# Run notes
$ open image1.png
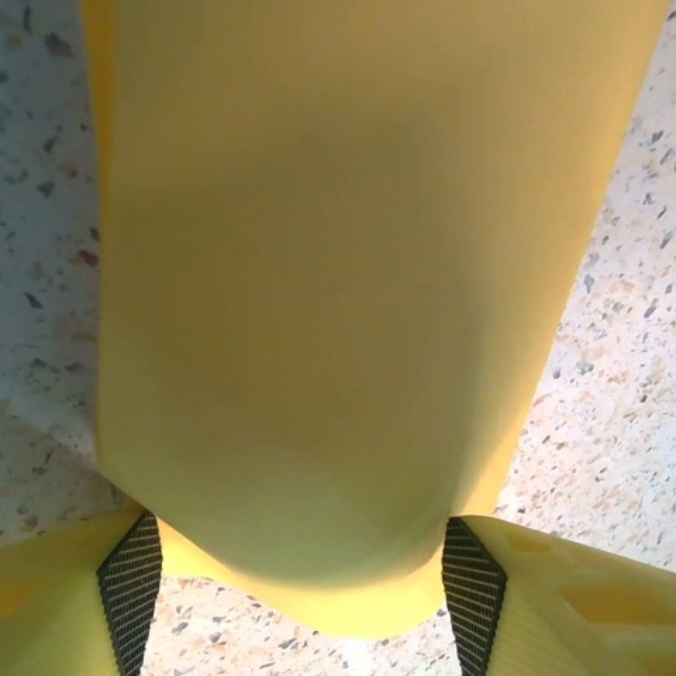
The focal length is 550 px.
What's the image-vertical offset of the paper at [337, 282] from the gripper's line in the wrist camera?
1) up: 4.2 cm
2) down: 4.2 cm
1) up: 4.2 cm

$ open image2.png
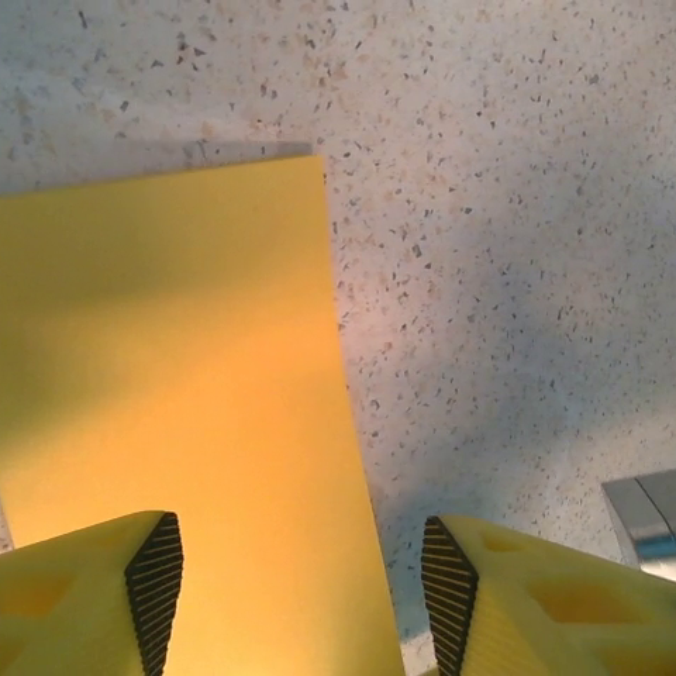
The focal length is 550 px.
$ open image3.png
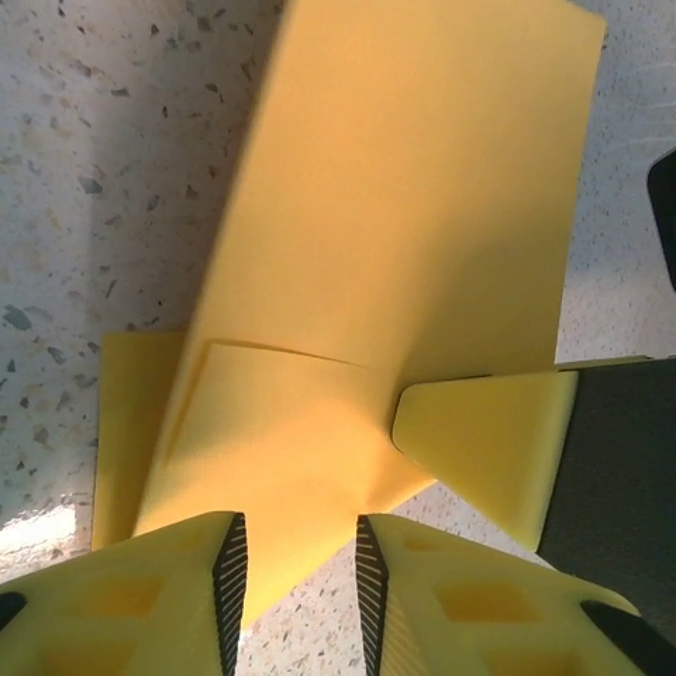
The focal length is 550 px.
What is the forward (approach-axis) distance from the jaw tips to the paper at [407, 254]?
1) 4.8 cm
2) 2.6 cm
1) 4.8 cm

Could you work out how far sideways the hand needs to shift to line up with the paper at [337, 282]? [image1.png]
right: 0.5 cm

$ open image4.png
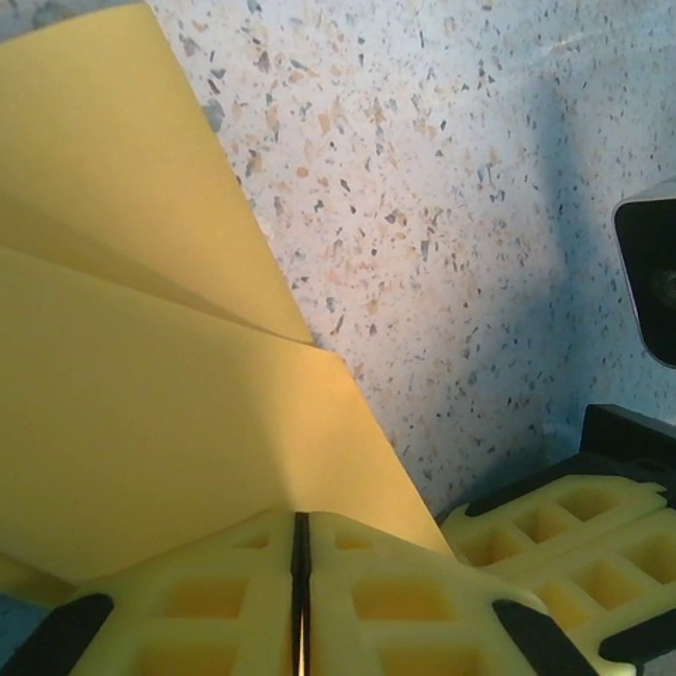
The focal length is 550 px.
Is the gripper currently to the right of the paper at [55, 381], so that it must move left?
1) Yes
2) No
1) Yes

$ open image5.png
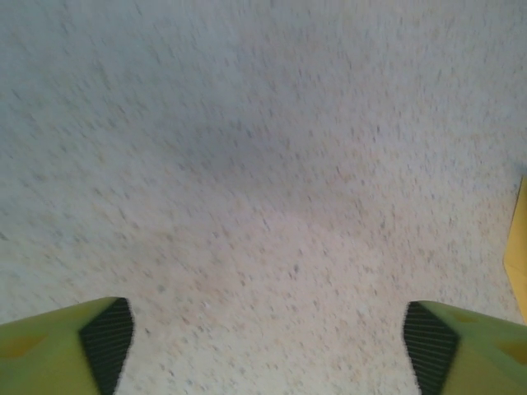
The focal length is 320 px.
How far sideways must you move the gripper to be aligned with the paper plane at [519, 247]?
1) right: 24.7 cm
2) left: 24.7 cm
1) right: 24.7 cm

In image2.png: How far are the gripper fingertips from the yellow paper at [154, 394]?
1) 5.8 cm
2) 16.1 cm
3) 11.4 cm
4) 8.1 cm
1) 5.8 cm

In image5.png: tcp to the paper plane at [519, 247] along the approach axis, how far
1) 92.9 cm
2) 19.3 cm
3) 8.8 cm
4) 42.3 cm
2) 19.3 cm

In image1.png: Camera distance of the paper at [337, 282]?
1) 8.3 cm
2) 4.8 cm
1) 8.3 cm

